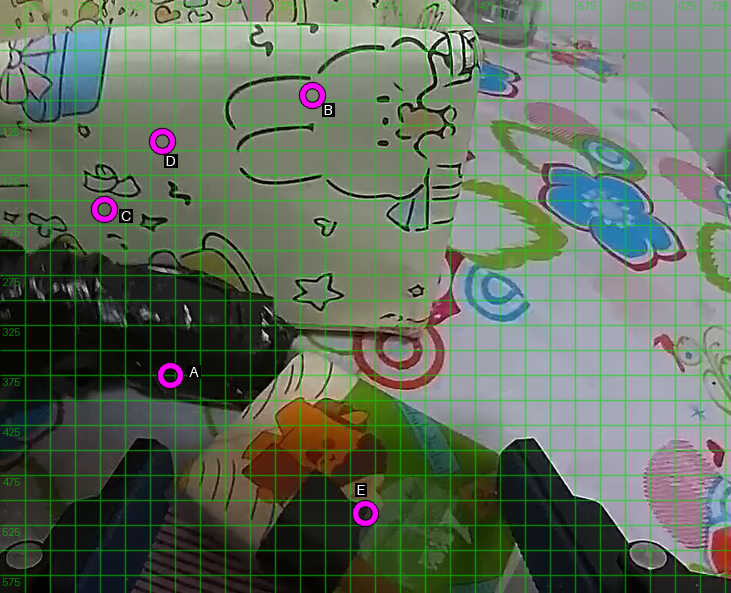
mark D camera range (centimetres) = 11.2
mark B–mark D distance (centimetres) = 3.6
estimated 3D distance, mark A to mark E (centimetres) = 6.0
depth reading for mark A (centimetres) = 12.7
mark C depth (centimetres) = 12.5
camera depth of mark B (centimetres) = 10.8
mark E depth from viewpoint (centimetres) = 10.5
